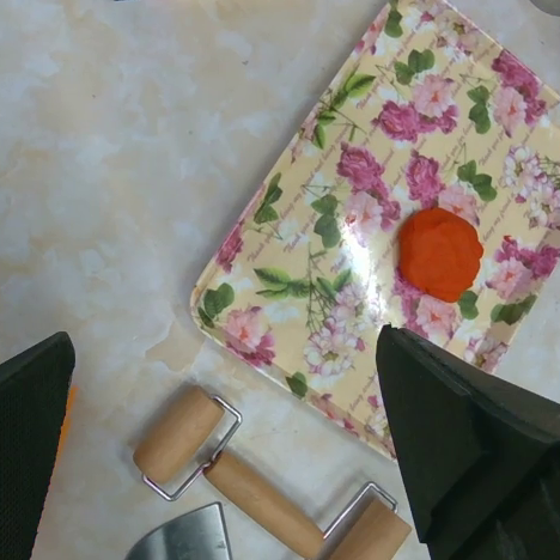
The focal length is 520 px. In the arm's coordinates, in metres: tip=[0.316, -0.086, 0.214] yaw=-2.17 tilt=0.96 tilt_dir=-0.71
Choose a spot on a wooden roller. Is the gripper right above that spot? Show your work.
Wooden roller: pixel (381, 531)
Where the gripper would land: (184, 328)
Offset right in the image: about 0.130 m
Offset up in the image: about -0.134 m
Image right, in the arm's axes = (cos(yaw), sin(yaw)) = (cos(-2.17), sin(-2.17)) = (-0.564, -0.826)
Image up, in the arm's axes = (-sin(yaw), cos(yaw)) = (0.826, -0.564)
Move = offset right * image right + offset up * image up = 0.130 * (-0.564, -0.826) + (-0.134) * (0.826, -0.564) = (-0.184, -0.032) m
Target = tip + move = (0.316, -0.086) + (-0.184, -0.032) = (0.132, -0.118) m
Distance to move = sqrt((-0.184)^2 + (-0.032)^2) = 0.187 m
Lined up (within 0.02 m)? 0.187 >= 0.02, so no
